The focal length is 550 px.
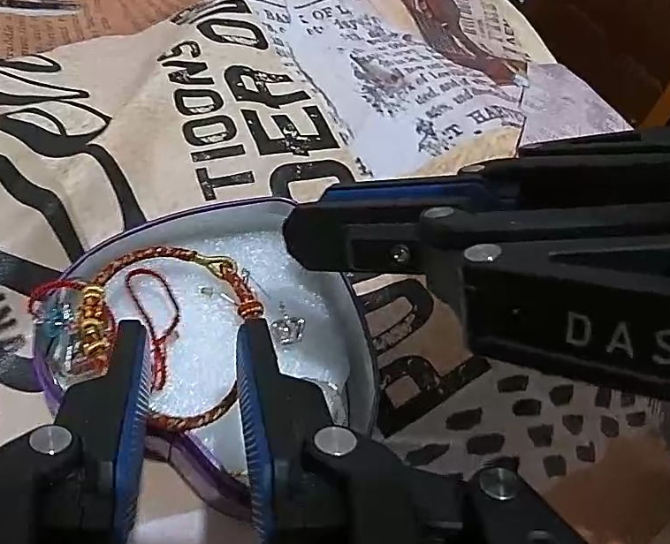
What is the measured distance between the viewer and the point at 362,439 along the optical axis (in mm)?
86

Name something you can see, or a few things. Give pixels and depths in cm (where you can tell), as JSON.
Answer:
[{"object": "newspaper-print bedspread", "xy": [36, 125], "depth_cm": 20.0}, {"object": "small purple-rimmed box", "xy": [359, 328], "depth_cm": 16.9}, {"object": "red-and-gold braided thread bracelet", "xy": [185, 264]}]

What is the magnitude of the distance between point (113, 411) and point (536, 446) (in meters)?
0.128

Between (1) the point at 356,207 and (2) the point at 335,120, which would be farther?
(2) the point at 335,120

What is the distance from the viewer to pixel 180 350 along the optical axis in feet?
0.506

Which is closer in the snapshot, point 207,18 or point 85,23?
point 207,18

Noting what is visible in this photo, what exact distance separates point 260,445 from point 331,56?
0.258 metres

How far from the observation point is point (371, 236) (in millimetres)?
131

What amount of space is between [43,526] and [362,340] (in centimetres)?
11.6

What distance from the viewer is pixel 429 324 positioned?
19.7cm

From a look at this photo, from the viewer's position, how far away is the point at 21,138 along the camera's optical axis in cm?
19.1

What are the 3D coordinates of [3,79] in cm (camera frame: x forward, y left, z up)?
(23.4, 17.2, 10.0)

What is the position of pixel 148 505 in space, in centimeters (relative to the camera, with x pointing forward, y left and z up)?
(14.5, 5.1, -7.2)

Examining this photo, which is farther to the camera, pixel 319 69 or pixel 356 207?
pixel 319 69

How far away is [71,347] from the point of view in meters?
0.128

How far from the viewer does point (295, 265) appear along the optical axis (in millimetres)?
178

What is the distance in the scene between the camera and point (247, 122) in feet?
0.762

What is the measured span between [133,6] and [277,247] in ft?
1.067
